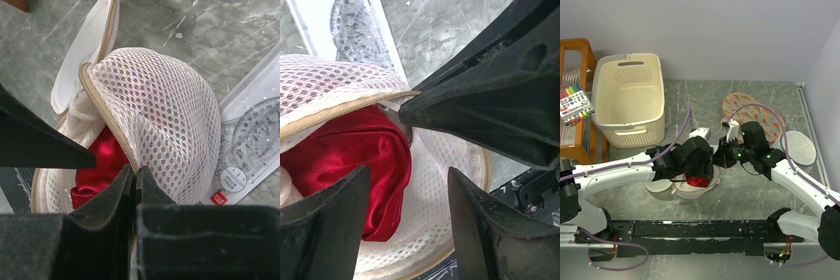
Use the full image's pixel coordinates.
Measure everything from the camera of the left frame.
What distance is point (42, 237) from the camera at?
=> roughly 0.032 meters
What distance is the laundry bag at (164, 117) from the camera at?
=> roughly 0.174 meters
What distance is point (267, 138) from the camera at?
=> roughly 0.229 meters
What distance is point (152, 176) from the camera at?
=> roughly 0.120 meters
